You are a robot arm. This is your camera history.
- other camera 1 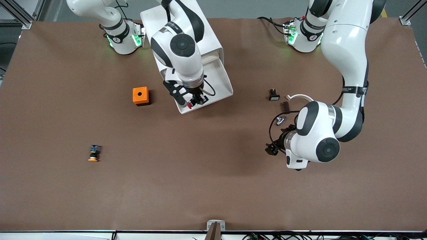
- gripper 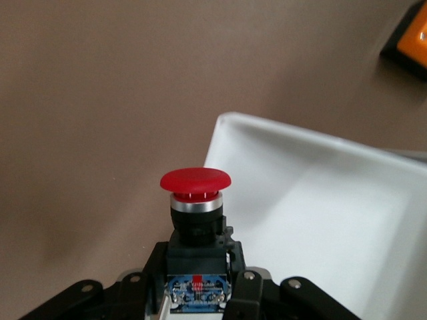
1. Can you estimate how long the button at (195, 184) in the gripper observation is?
about 3.7 cm
